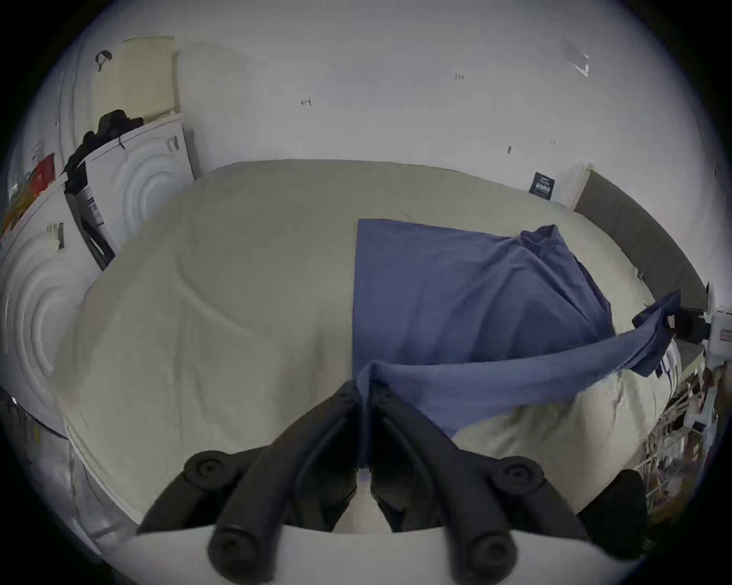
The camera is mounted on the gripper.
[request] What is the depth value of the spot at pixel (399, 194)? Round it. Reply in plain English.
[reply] Seen from the camera, the spot at pixel (399, 194) lies at a depth of 55cm.
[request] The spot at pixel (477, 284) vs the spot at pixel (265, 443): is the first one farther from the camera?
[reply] Yes.
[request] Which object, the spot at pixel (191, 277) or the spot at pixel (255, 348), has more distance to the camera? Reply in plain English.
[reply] Looking at the spot at pixel (191, 277) and the spot at pixel (255, 348), the one further back is the spot at pixel (191, 277).
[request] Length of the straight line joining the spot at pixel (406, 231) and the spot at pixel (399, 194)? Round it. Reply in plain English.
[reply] Taking depth into account, the spot at pixel (406, 231) and the spot at pixel (399, 194) are 21cm apart.
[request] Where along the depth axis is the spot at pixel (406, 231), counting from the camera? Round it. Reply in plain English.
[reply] Seen from the camera, the spot at pixel (406, 231) lies at a depth of 40cm.
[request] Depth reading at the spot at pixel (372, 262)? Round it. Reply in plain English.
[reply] The distance from the camera to the spot at pixel (372, 262) is 34cm.
